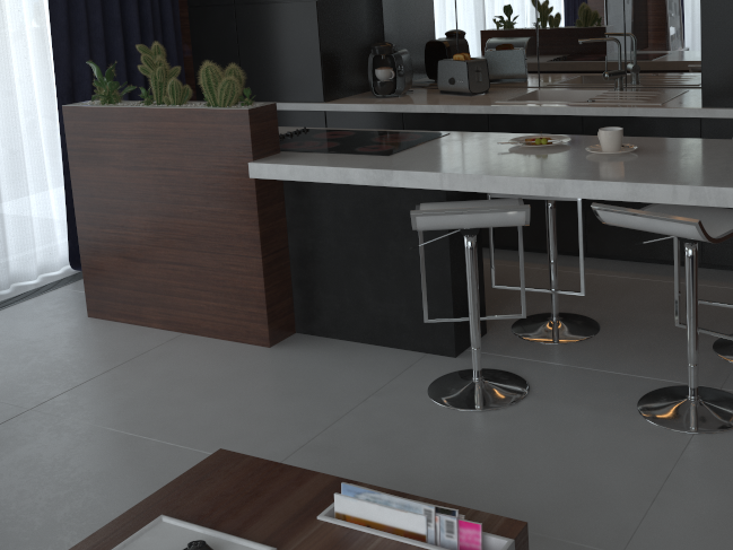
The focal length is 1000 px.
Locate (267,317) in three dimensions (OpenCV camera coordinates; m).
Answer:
(-0.39, 0.17, 4.04)

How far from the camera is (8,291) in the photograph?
16.7 feet

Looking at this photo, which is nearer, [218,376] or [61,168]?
[218,376]

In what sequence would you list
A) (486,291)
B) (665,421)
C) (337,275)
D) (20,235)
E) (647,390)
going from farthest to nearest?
1. (20,235)
2. (486,291)
3. (337,275)
4. (647,390)
5. (665,421)

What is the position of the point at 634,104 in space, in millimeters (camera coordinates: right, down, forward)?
(1258, -796, 4588)

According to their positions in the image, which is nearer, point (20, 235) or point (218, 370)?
point (218, 370)

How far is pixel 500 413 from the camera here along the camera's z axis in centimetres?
334

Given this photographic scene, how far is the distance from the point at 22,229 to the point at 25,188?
215 millimetres

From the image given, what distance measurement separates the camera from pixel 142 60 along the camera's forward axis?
13.2 ft

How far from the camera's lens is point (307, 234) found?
4033 mm

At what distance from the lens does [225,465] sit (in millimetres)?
2408

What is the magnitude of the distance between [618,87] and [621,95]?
185mm

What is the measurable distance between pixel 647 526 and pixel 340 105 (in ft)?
10.6

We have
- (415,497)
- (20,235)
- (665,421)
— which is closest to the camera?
(415,497)

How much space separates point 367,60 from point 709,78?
84.3 inches

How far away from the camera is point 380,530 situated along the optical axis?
6.92ft

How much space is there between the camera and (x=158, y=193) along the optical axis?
4168mm

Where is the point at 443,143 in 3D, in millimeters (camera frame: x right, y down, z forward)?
(304, -518, 3921)

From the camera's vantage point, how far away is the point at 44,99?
16.9 feet

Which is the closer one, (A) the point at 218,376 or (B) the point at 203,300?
(A) the point at 218,376

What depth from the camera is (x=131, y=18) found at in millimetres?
5458

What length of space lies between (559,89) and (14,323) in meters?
2.95

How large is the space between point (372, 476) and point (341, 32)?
3.16m
